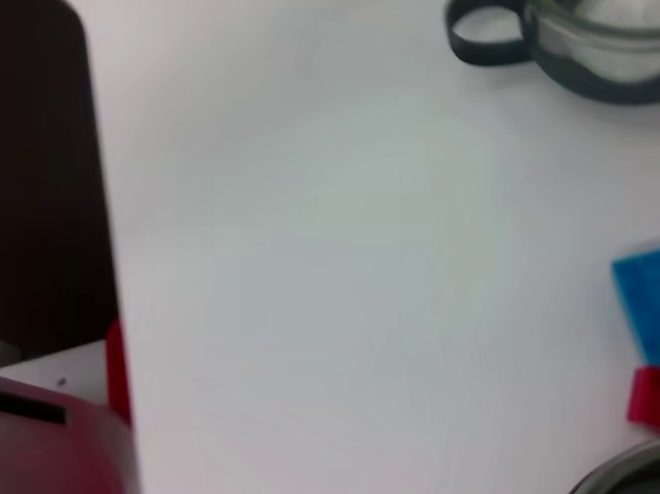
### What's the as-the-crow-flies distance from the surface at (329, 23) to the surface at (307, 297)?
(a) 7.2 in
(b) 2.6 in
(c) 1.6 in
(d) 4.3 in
d

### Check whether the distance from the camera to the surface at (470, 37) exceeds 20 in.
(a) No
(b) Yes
a

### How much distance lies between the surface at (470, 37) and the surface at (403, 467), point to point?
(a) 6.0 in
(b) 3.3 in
a

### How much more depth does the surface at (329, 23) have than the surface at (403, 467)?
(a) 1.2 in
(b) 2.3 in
b

